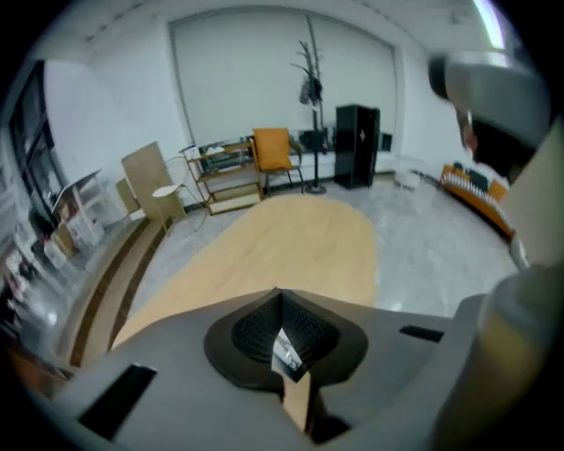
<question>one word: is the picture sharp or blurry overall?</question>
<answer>Blurry</answer>
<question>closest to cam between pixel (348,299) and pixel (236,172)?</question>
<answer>Pixel (348,299)</answer>
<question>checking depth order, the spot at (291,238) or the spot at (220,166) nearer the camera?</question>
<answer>The spot at (291,238)</answer>
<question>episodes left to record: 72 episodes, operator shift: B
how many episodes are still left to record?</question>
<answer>72 episodes</answer>
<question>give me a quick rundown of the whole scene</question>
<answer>It's a wide-angle view of a bright indoor room with white walls and a grey floor, with grey and black hardware in the foreground. A long light wood-coloured surface runs toward the back, where there's an orange chair, a tall dark stand and a black cabinet-like box. Boards and assorted items are along the left side.</answer>
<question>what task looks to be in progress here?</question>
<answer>No clear task is visible, as the gripper isn't plainly handling any object.</answer>
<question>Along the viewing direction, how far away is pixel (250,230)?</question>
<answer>49.1 centimetres</answer>
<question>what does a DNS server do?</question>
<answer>Translates domain names into IP addresses</answer>
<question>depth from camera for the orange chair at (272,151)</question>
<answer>140.3 centimetres</answer>
